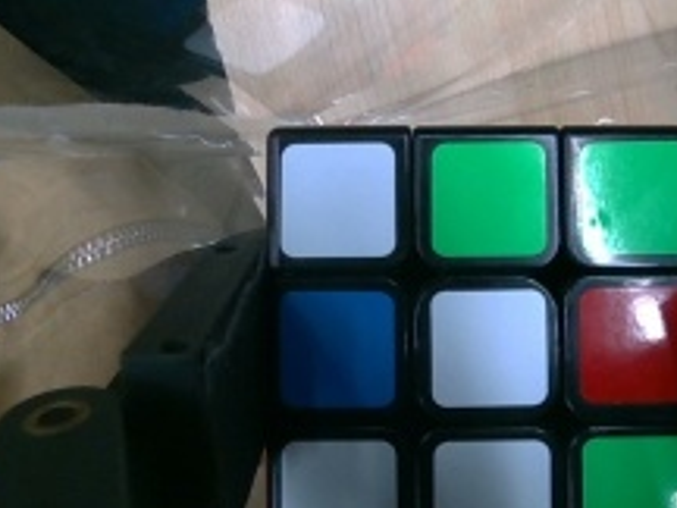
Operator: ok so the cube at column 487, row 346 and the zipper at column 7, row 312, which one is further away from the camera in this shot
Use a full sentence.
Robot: Of the cube at column 487, row 346 and the zipper at column 7, row 312, the one farther from the camera is the zipper.
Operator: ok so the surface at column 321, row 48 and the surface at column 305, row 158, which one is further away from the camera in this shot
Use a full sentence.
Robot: Of the surface at column 321, row 48 and the surface at column 305, row 158, the one farther from the camera is the surface at column 321, row 48.
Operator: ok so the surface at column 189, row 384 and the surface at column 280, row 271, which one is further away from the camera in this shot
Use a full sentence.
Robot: Of the surface at column 189, row 384 and the surface at column 280, row 271, the one farther from the camera is the surface at column 280, row 271.
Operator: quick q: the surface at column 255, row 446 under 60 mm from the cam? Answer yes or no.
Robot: No.
